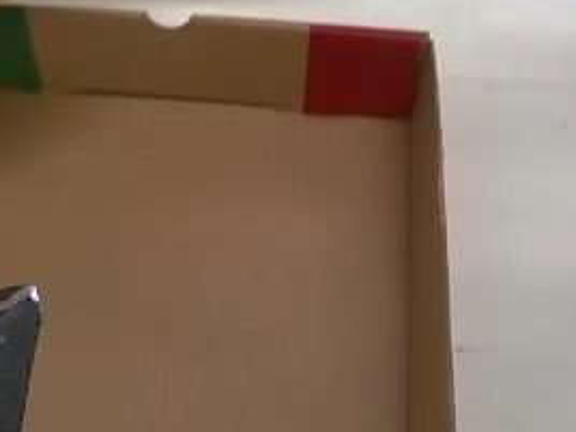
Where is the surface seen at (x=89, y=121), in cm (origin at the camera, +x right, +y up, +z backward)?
(-8.5, 4.0, -36.0)

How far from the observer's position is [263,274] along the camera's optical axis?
1.025 feet

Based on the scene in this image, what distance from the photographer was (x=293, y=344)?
0.29 meters

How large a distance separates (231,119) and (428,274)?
12.3cm

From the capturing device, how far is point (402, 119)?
14.39 inches

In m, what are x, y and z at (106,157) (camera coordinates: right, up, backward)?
(-0.075, 0.024, -0.347)

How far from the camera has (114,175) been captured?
0.34 meters

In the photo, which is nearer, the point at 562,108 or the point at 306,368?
the point at 306,368

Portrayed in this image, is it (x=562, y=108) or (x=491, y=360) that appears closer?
(x=491, y=360)

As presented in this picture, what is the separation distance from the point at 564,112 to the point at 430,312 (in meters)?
0.15

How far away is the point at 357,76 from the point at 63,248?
135mm

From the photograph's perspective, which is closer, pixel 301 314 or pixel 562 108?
pixel 301 314

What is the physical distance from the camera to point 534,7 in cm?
42.2

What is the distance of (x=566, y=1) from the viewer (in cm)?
42.8

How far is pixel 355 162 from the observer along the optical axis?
1.150 ft

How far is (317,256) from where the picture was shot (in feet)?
1.05

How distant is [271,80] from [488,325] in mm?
133

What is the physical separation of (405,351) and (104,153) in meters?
0.15

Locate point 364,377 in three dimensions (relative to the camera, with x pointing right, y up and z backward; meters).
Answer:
(0.026, -0.055, -0.288)

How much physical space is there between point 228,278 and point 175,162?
6.2cm

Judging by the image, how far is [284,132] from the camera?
0.36m
